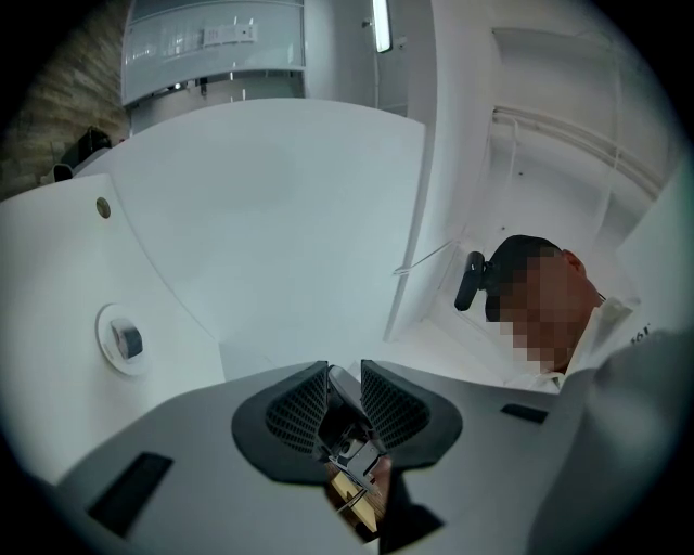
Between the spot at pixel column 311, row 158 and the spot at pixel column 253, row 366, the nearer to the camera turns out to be the spot at pixel column 311, row 158.
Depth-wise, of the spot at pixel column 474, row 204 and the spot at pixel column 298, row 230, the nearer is the spot at pixel column 298, row 230.
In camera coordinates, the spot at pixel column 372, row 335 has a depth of 176.5 cm.
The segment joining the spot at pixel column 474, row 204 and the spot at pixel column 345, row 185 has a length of 175.3 cm.
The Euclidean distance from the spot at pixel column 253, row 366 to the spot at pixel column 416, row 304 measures 184.9 cm.
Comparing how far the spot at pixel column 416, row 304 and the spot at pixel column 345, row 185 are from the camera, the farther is the spot at pixel column 416, row 304.
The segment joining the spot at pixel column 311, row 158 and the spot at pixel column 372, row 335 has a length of 171.0 cm.
